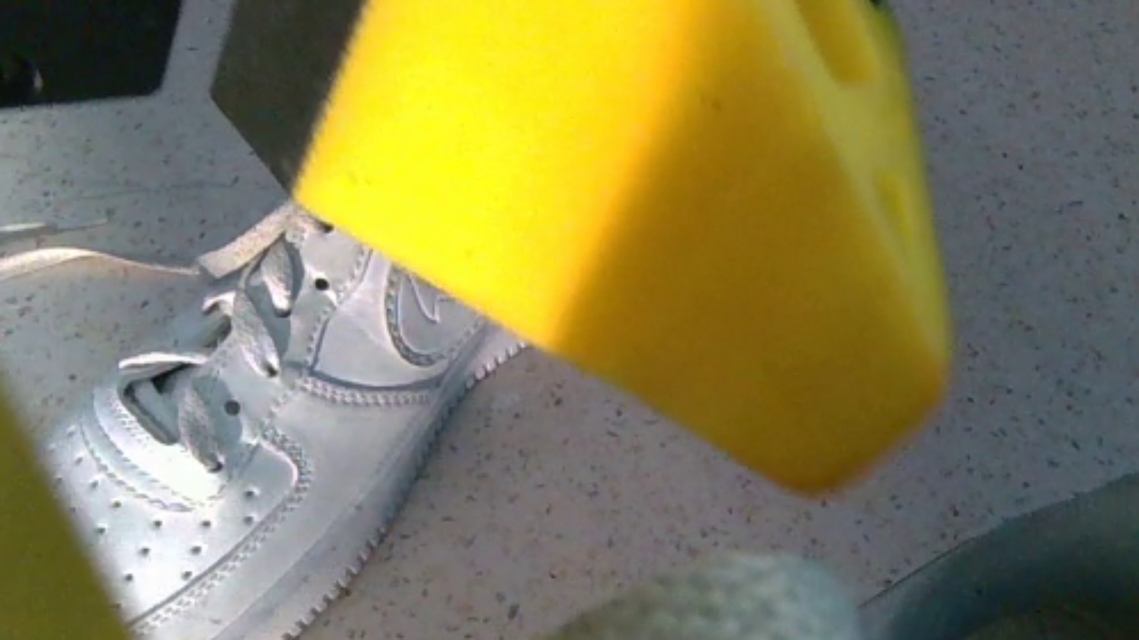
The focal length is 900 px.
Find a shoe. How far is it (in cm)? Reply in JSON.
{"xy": [232, 474], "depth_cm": 22.4}
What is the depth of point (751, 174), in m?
0.061
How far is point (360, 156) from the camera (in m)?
0.078
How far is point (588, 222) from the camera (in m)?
0.068
